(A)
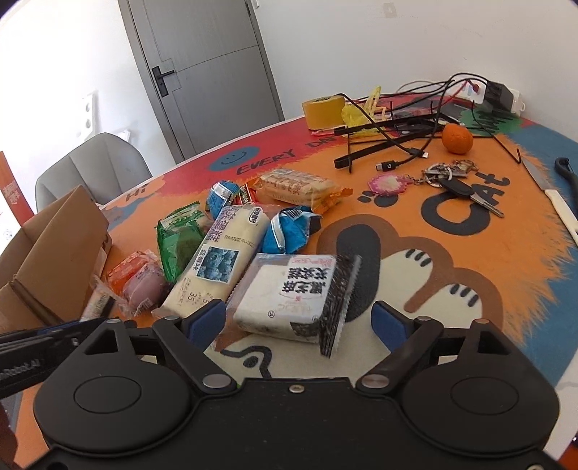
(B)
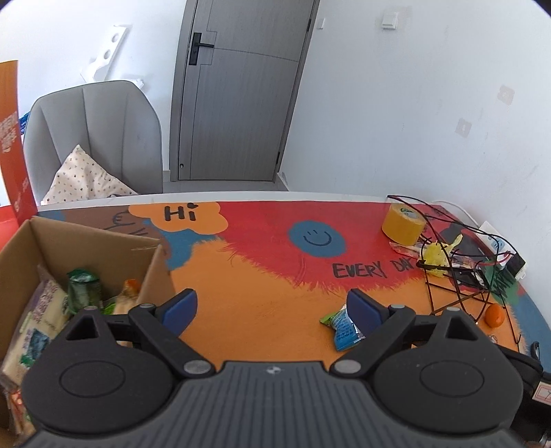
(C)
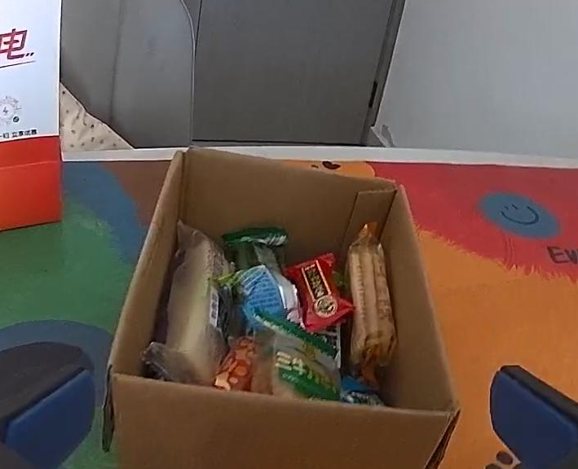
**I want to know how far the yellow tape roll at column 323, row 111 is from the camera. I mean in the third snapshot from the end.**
0.432 m

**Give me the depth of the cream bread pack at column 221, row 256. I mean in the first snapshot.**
0.196 m

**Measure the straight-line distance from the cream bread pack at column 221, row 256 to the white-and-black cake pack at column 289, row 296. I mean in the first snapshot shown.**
0.073 m

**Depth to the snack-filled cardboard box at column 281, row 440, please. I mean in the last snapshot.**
0.261 m

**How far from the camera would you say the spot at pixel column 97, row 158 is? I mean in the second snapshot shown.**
0.651 m

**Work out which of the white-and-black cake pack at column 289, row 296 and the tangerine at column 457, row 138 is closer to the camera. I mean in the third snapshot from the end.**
The white-and-black cake pack

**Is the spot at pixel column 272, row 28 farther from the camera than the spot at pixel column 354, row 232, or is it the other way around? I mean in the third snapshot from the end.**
The spot at pixel column 272, row 28

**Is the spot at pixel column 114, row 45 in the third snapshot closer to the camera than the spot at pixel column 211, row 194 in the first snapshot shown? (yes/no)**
No

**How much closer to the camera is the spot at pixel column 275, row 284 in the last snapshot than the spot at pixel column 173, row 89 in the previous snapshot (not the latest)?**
1.058 m

